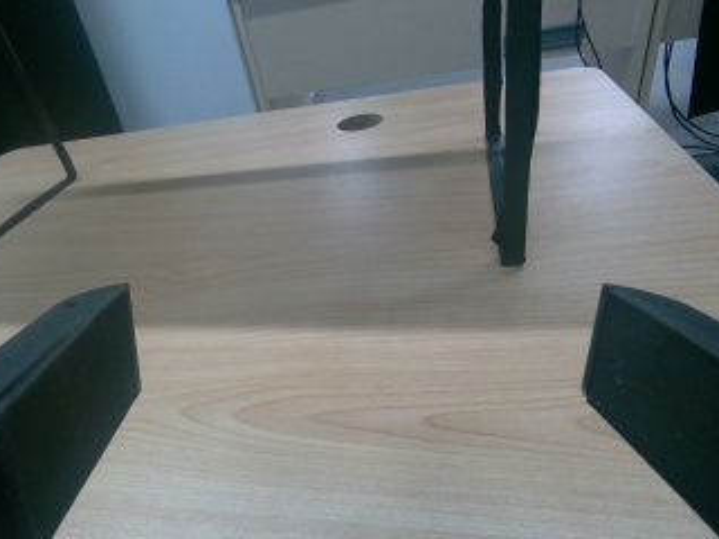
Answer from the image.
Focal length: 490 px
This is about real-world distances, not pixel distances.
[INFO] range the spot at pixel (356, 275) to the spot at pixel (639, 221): 17 cm
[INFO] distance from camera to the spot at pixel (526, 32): 20 cm
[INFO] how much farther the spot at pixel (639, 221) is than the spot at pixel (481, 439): 11 cm
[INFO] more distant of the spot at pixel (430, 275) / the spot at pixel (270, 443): the spot at pixel (430, 275)
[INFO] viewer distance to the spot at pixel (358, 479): 18 cm
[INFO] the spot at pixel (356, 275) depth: 30 cm
